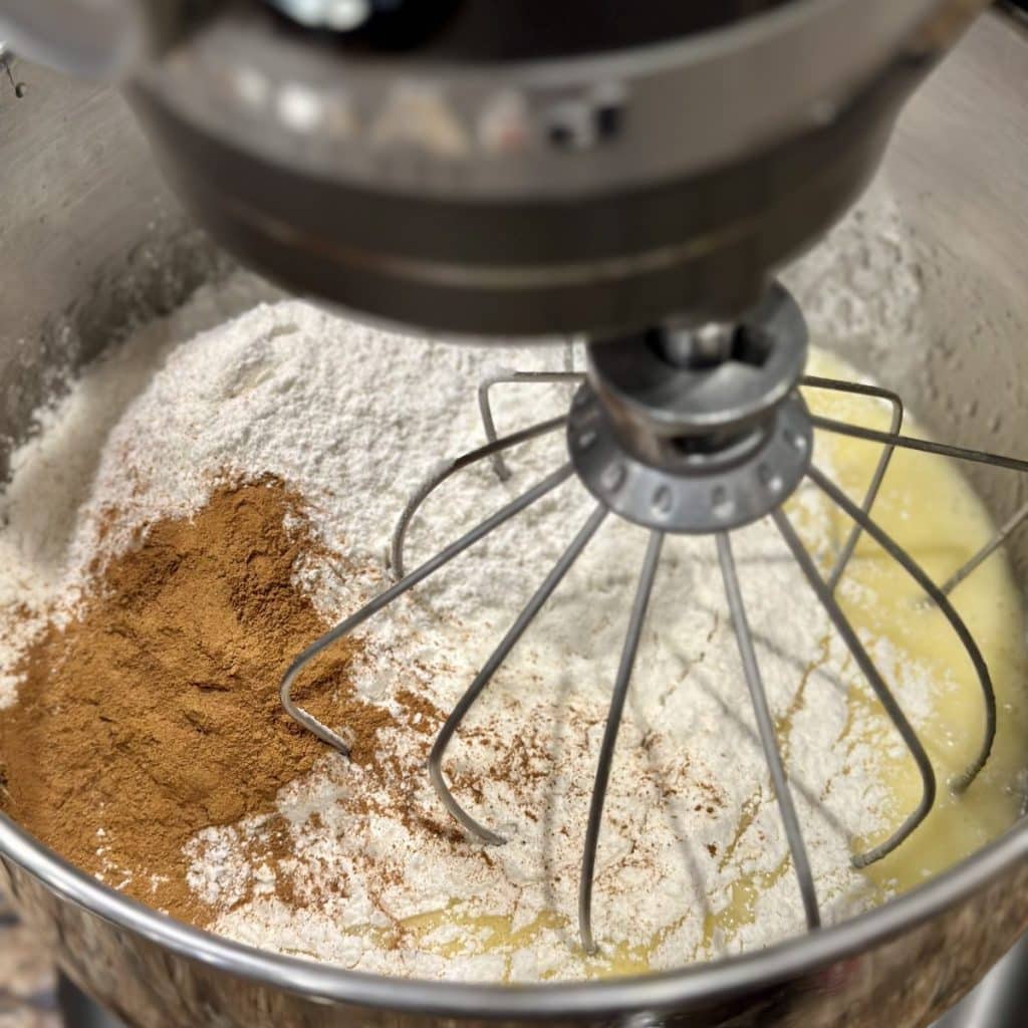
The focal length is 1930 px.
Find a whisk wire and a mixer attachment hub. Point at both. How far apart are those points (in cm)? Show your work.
Whisk wire: pixel (612, 737), depth ≈ 37.8 cm
Mixer attachment hub: pixel (697, 420), depth ≈ 32.1 cm
Offset in the image plane ≈ 6.1 cm
Depth offset = 37.8 - 32.1 = 5.7 cm
Straight-line distance = √(offset in the image plane² + depth offset²) = √(6.1² + 5.7²) = 8.3 cm
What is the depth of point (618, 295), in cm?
28.1
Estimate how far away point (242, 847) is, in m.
0.460
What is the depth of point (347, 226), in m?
0.272
